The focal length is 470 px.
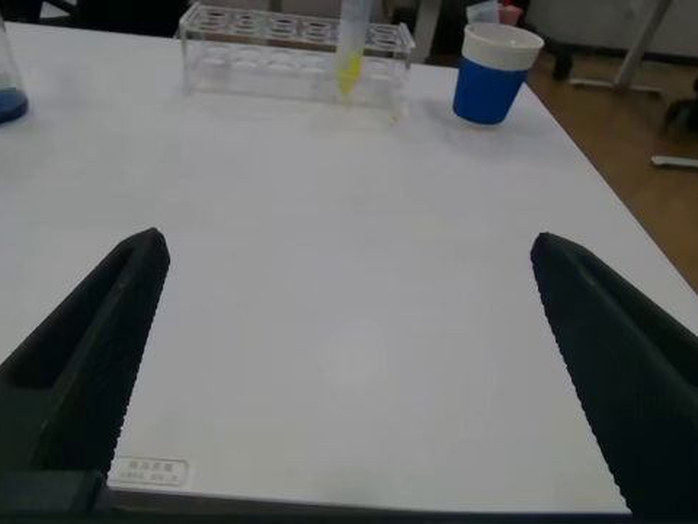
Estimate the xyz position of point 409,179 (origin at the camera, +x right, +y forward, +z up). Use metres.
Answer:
(0.053, 0.428, 0.073)

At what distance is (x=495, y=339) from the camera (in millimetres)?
301

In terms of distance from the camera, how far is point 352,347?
0.280m

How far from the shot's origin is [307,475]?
22.0cm

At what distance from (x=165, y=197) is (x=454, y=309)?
0.233 metres

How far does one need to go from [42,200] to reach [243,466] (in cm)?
26.0

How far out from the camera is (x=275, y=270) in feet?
1.048

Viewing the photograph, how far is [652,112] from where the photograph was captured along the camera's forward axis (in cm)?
266.5

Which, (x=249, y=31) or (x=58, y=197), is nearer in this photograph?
(x=58, y=197)

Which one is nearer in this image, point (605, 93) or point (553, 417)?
point (553, 417)

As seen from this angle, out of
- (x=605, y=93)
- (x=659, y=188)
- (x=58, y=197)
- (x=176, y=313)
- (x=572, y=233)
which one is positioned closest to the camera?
(x=176, y=313)

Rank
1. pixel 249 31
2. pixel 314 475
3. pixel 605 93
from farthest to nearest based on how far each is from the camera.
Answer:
pixel 605 93
pixel 249 31
pixel 314 475

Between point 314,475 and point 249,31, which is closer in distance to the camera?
point 314,475

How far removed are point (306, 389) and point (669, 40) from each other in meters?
4.109

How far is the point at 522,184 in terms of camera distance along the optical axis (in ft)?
1.471

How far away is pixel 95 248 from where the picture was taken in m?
0.310

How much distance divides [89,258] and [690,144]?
9.296ft

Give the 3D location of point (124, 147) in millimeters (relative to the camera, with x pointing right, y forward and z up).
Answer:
(-199, 405, 101)

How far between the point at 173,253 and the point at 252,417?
13.5 centimetres

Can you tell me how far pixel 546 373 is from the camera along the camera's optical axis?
0.287 meters

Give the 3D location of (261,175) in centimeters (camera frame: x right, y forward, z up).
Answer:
(-7.6, 40.3, 7.4)

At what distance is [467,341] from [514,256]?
0.101m

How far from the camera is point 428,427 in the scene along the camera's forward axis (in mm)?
249
